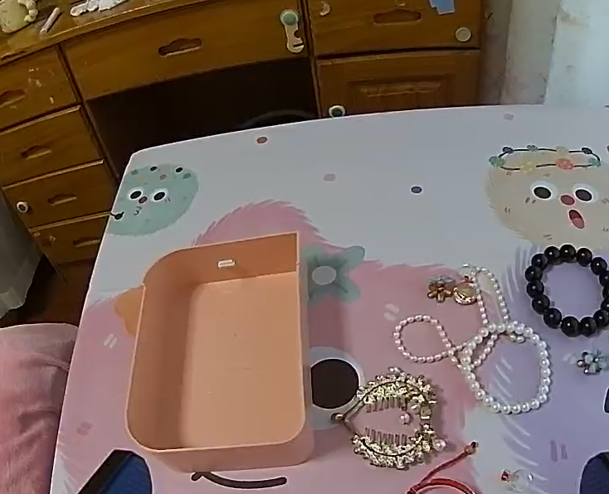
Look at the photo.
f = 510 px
Out of pixel column 129, row 329 and pixel column 56, row 289, the one further from the camera is pixel column 56, row 289.
The depth of pixel column 261, row 105 is 120.3 cm.
The camera depth at pixel column 144, row 118 is 122.2 cm.
Between pixel column 306, row 31 and pixel column 199, row 371, the lens is nearest to pixel column 199, row 371.
